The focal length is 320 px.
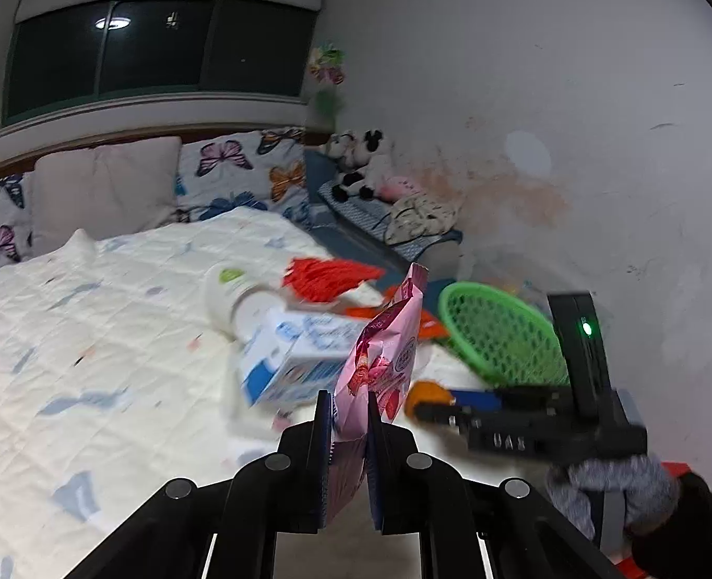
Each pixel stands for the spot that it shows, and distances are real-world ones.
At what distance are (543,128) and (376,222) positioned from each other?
768mm

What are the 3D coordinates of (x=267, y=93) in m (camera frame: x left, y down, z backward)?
(0.575, -1.346, -1.832)

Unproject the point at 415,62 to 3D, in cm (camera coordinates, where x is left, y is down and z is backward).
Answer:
(-28.7, -107.2, -121.8)

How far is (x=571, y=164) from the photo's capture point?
0.838m

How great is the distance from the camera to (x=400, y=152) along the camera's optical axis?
1.428m

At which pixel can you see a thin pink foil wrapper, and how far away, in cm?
[379, 362], 12.3 cm

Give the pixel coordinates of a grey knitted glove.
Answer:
(614, 487)

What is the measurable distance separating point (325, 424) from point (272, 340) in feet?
0.381

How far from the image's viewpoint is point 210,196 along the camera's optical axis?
3.501ft

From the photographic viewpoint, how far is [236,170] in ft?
3.624

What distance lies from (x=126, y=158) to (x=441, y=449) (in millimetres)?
1223

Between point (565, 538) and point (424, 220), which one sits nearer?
point (565, 538)

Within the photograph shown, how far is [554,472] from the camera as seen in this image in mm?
173

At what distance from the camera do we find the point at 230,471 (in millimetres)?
196

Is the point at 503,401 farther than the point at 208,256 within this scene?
No

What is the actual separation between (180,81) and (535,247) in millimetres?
2089

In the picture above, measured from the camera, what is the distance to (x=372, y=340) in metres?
0.129

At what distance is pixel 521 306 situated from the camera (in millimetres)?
543

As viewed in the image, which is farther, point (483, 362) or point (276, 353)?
point (483, 362)
